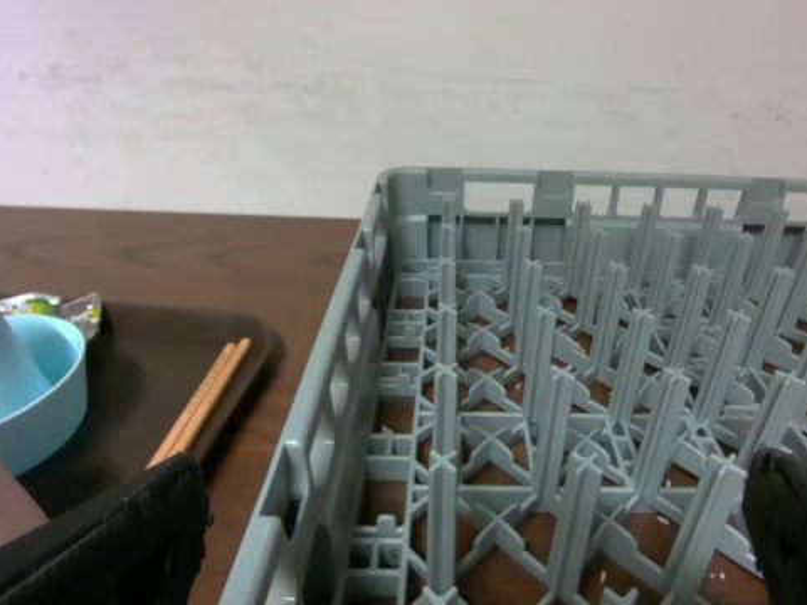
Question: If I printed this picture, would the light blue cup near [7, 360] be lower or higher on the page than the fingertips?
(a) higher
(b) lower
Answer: a

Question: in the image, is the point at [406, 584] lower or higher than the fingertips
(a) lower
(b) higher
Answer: a

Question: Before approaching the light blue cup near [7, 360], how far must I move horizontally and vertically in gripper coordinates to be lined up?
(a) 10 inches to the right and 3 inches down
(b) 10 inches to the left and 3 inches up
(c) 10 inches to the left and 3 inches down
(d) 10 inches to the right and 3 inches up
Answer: c

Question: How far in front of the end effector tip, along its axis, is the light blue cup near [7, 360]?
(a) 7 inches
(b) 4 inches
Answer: a

